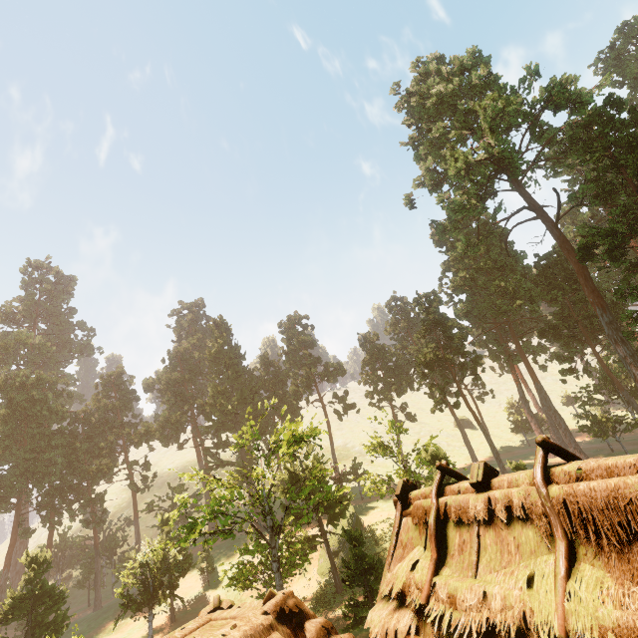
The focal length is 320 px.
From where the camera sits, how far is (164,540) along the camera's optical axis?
30.1 meters

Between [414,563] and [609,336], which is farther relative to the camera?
[609,336]

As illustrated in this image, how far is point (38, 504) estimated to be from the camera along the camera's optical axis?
38.3 metres

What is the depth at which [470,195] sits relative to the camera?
36.2 meters

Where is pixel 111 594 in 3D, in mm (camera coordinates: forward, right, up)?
(41719, -27182, -36048)

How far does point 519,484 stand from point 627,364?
33721 millimetres

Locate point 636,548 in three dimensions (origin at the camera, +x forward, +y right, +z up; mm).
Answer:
(3031, 3017, -2183)

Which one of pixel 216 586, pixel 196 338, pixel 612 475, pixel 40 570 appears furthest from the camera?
pixel 196 338

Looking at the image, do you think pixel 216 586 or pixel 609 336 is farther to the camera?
pixel 216 586

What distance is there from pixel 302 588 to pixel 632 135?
4851 cm

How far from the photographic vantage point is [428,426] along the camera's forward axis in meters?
77.3

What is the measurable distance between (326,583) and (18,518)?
36.2m

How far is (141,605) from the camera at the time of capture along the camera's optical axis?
889 inches

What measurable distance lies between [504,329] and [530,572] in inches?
1797

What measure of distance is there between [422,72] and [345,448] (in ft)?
224

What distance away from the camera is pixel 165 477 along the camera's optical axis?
7662 centimetres

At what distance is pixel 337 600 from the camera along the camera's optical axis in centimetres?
2541

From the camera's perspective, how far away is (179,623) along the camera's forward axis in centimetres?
2788

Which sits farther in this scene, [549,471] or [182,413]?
[182,413]

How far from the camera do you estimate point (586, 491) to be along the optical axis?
11.6 feet

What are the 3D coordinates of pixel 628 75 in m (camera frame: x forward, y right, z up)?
(54.31, 52.70, 41.50)

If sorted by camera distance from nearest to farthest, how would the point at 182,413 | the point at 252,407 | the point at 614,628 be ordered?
the point at 614,628
the point at 182,413
the point at 252,407

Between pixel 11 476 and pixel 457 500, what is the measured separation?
50.7 meters
